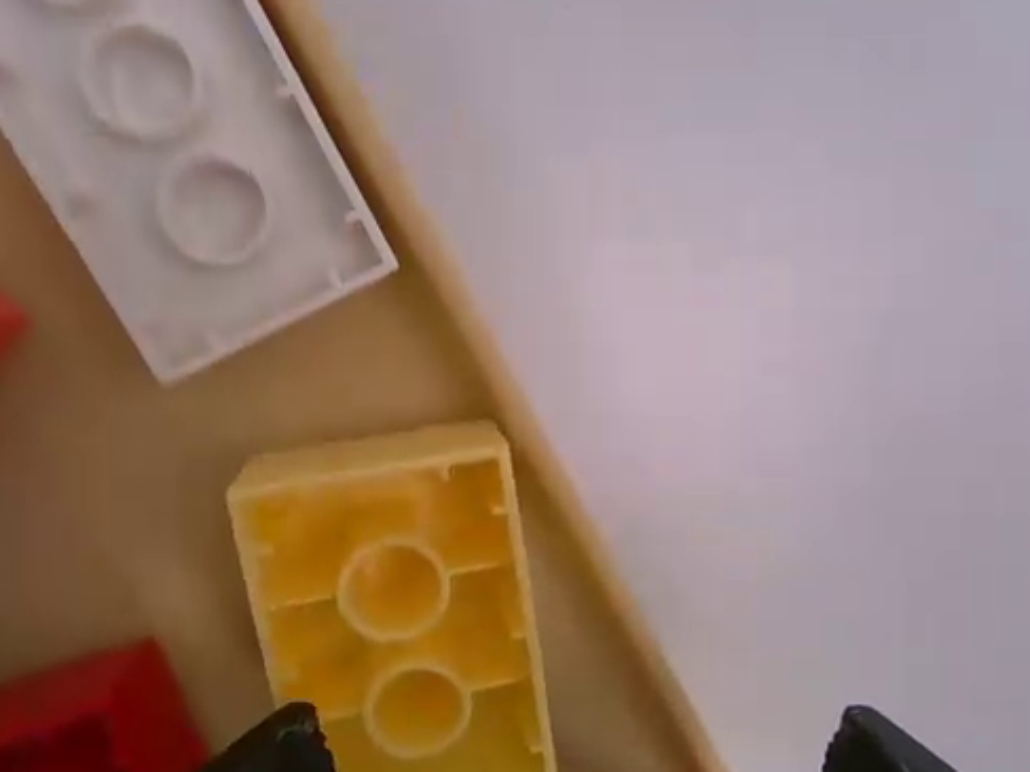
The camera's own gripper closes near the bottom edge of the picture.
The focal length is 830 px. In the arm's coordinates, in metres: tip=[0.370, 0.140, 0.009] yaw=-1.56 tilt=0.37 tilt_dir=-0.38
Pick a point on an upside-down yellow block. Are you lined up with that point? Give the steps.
Upside-down yellow block: at (400, 625)
Going straight down, the gripper lands at: (558, 696)
Error right in the picture ≈ -0.020 m
Error up in the picture ≈ 0.012 m
Picture right, in the arm's axes = (cos(yaw), sin(yaw)) = (cos(-1.56), sin(-1.56)) = (0.011, -1.000)
Picture up, in the arm's axes = (-sin(yaw), cos(yaw)) = (1.000, 0.011)
Move = error right · picture right + error up · picture up = -0.020 · (0.011, -1.000) + 0.012 · (1.000, 0.011) = (0.012, 0.020) m
Goal = tip + move = (0.370, 0.140) + (0.012, 0.020) = (0.382, 0.160) m
Distance to move = √(0.012² + 0.020²) = 0.023 m
Lined up (within 0.02 m)? 0.023 ≥ 0.02, so no
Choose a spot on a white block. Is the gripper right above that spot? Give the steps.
White block: at (151, 151)
Going straight down, the gripper lands at: (558, 696)
Error right in the picture ≈ -0.048 m
Error up in the picture ≈ 0.070 m
Picture right, in the arm's axes = (cos(yaw), sin(yaw)) = (cos(-1.56), sin(-1.56)) = (0.011, -1.000)
Picture up, in the arm's axes = (-sin(yaw), cos(yaw)) = (1.000, 0.011)
Move = error right · picture right + error up · picture up = -0.048 · (0.011, -1.000) + 0.070 · (1.000, 0.011) = (0.069, 0.049) m
Goal = tip + move = (0.370, 0.140) + (0.069, 0.049) = (0.439, 0.189) m
Distance to move = √(0.069² + 0.049²) = 0.085 m
Lined up (within 0.02 m)? 0.085 ≥ 0.02, so no
